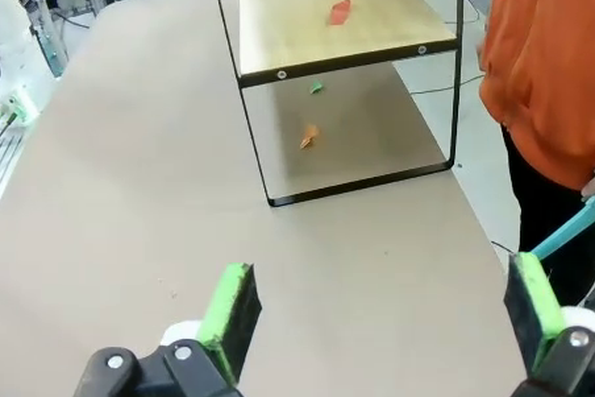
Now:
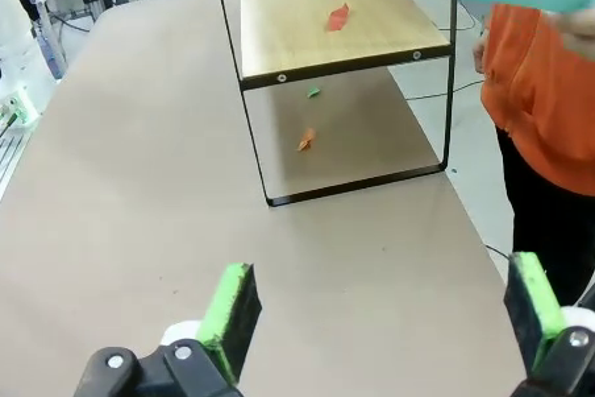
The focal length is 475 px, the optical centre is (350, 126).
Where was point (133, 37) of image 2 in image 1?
[133, 33]
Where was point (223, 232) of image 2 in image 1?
[223, 234]
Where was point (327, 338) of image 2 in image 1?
[330, 344]
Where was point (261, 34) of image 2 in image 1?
[260, 30]
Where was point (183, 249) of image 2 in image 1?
[182, 252]
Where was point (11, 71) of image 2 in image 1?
[10, 70]
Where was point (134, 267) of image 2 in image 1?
[133, 270]
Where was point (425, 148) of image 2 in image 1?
[431, 144]
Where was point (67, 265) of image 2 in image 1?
[65, 269]
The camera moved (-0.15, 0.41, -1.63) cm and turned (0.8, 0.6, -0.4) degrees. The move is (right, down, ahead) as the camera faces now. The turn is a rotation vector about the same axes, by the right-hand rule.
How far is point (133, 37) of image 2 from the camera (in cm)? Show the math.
In image 1: (133, 33)
Lens distortion: too large to triangulate
Depth: about 92.1 cm
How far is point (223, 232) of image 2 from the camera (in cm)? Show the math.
In image 1: (223, 234)
Lens distortion: small
Corrected for the turn = (223, 234) rotated by (-0.8, -0.6, 0.4) degrees = (216, 240)
Disparity in y = 240 - 232 = 8 px, too small to triangulate
Depth: about 48.9 cm
